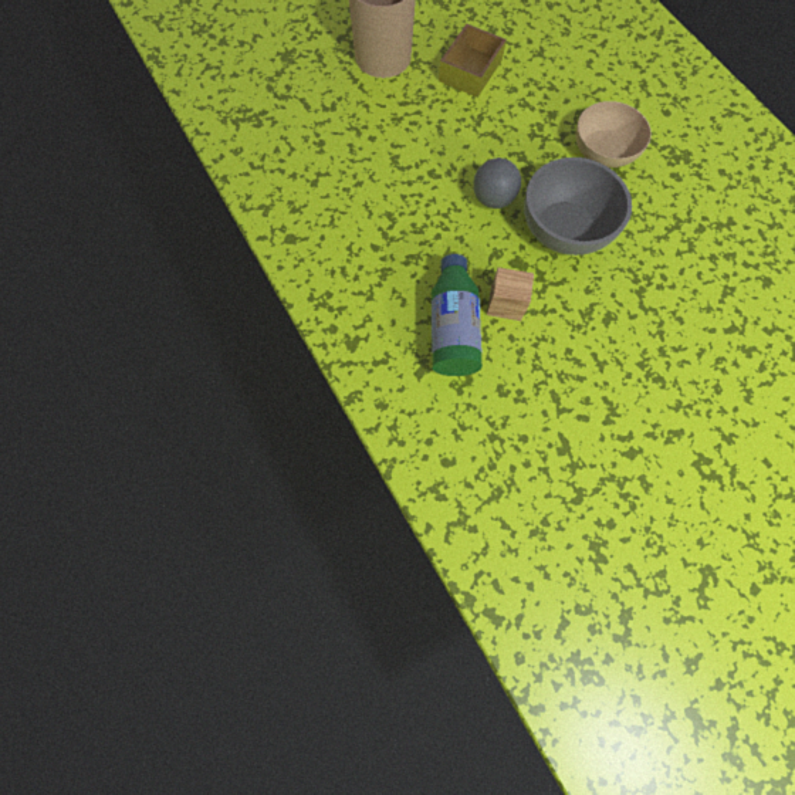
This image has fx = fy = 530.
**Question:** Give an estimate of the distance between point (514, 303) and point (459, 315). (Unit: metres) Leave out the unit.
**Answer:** 0.069

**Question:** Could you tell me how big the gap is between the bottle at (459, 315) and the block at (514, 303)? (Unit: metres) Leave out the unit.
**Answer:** 0.013

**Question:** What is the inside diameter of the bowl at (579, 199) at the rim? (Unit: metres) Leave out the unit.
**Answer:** 0.111

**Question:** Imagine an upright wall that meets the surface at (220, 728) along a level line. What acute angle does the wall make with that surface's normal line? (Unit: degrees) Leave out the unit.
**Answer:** 0

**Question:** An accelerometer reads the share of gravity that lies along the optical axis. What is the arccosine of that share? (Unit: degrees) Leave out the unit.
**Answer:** 18

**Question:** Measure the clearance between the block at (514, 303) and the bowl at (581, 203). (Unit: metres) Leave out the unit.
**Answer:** 0.051

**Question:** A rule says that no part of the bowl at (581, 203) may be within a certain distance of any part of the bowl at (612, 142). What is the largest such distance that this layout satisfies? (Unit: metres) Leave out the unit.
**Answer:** 0.028

